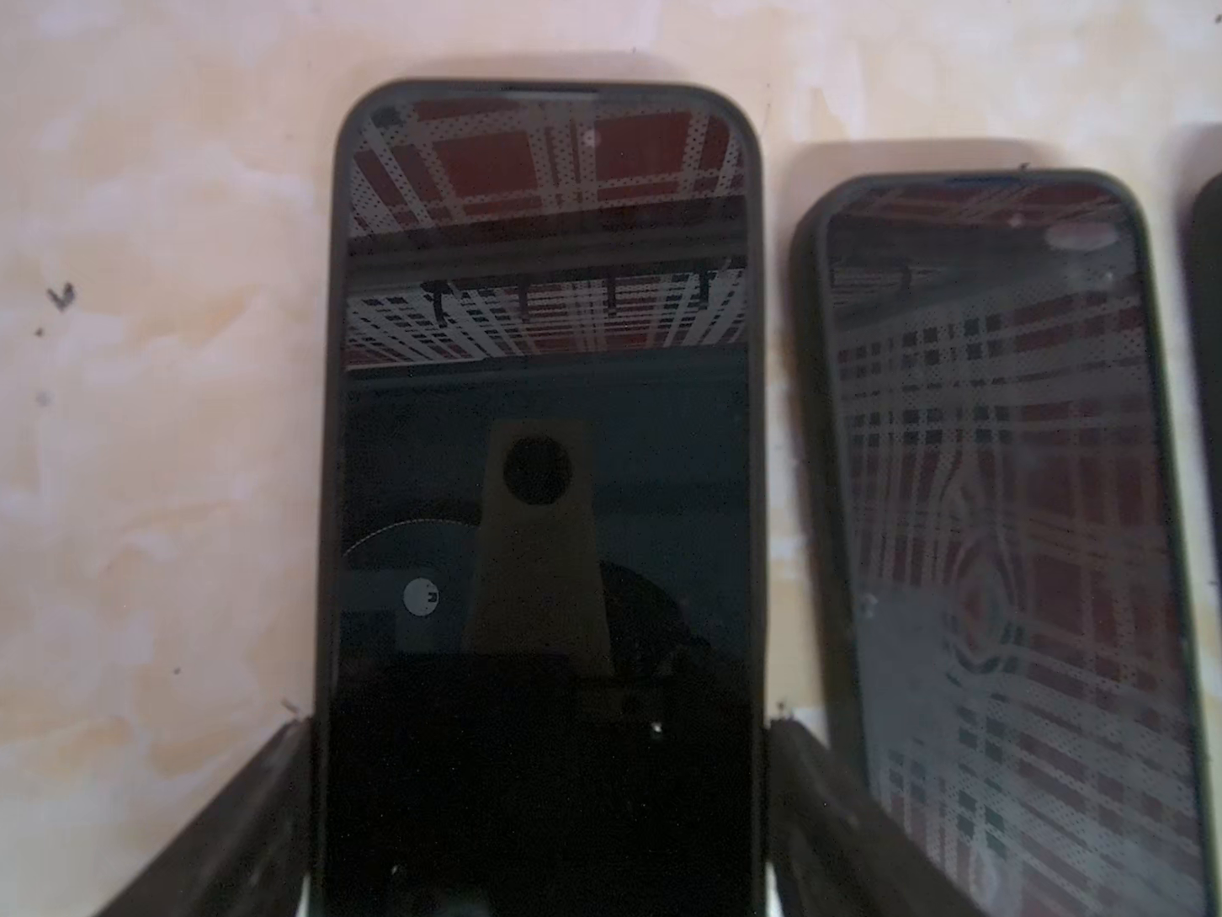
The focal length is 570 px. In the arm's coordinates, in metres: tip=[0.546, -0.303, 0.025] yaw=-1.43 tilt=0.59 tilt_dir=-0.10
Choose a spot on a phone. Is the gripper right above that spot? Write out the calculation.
Phone: at (542, 653)
Going straight down, the gripper lands at: (535, 759)
Error right in the image ≈ -0.001 m
Error up in the image ≈ 0.017 m
Image right, in the arm's axes = (cos(yaw), sin(yaw)) = (cos(-1.43), sin(-1.43)) = (0.140, -0.990)
Image up, in the arm's axes = (-sin(yaw), cos(yaw)) = (0.990, 0.140)
Move = error right × image right + error up × image up = -0.001 × (0.140, -0.990) + 0.017 × (0.990, 0.140) = (0.017, 0.003) m
Goal = tip + move = (0.546, -0.303) + (0.017, 0.003) = (0.563, -0.300) m
Length of the move = √(0.017² + 0.003²) = 0.017 m
Lined up (within 0.02 m)? 0.017 < 0.02, so yes
